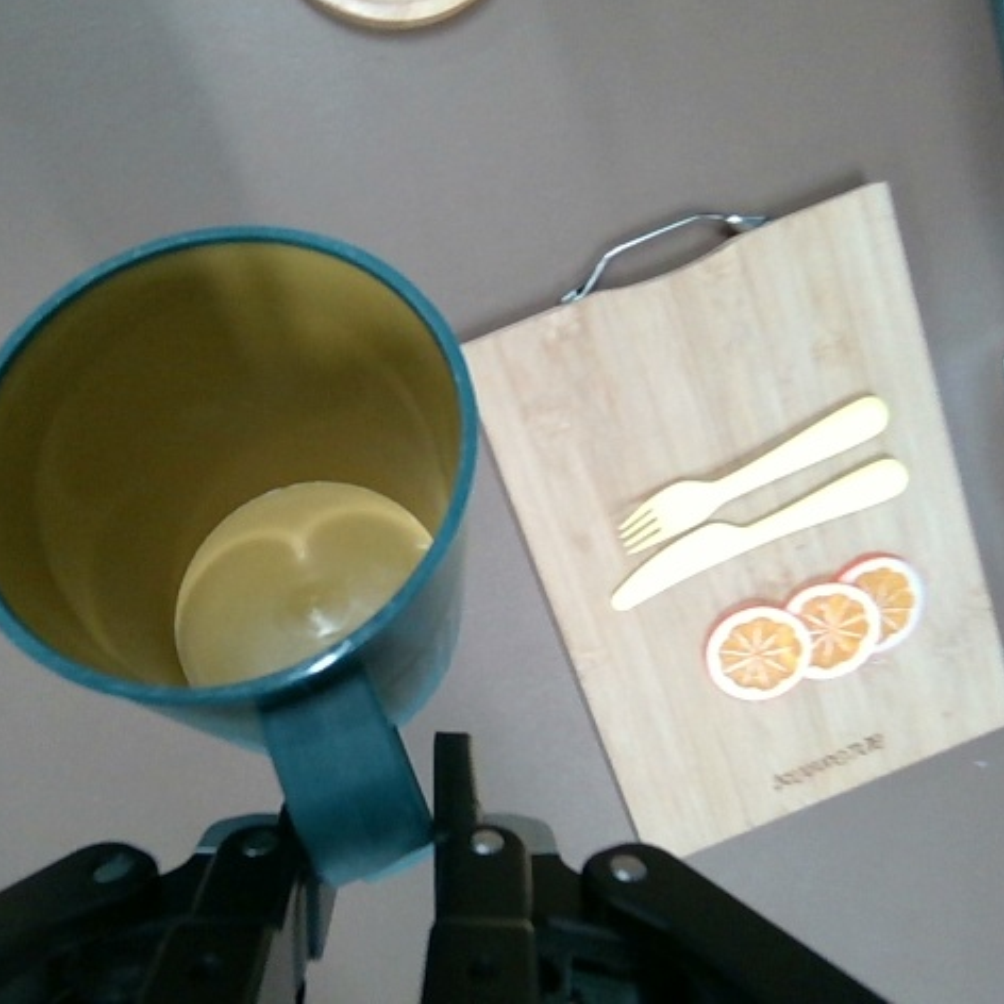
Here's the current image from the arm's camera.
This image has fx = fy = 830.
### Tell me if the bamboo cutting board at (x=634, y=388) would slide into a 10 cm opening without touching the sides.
No.

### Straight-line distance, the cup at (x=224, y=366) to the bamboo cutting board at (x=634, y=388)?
30.3 cm.

